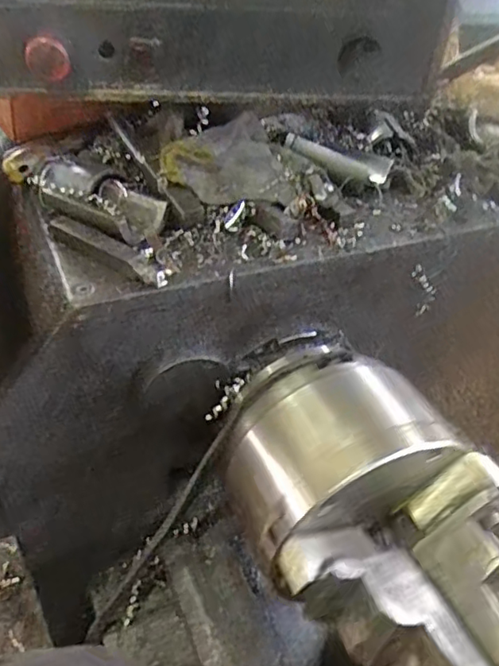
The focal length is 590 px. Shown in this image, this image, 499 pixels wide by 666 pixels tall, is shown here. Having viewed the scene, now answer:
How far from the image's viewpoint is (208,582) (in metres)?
0.63

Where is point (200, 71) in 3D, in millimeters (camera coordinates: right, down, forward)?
(-49, -261, 596)

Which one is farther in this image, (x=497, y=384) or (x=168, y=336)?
(x=497, y=384)

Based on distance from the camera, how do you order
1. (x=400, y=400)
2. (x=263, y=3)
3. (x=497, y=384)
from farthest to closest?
(x=497, y=384)
(x=263, y=3)
(x=400, y=400)

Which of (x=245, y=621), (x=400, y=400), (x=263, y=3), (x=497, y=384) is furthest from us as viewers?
(x=497, y=384)

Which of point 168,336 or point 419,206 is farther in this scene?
point 419,206

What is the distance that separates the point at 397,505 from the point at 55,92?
498mm

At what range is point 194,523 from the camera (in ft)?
2.22

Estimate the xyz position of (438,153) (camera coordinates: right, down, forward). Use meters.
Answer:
(0.217, -0.206, 0.695)

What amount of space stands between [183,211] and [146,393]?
6.88 inches

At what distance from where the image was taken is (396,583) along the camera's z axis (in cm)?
43.3

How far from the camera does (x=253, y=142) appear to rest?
637 millimetres

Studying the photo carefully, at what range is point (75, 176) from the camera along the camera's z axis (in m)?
0.60

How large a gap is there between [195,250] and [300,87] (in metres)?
0.21

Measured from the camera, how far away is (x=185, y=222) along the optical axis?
21.84 inches

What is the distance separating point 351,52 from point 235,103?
0.12m

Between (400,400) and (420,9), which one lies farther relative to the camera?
(420,9)

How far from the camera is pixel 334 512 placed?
0.46 m

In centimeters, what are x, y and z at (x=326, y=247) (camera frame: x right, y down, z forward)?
(7.3, -8.1, 56.6)

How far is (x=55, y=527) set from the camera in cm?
61.7

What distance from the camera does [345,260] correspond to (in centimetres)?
56.7

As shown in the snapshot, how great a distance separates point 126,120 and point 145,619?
56.9 cm

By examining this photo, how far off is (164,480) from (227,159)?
0.34 meters
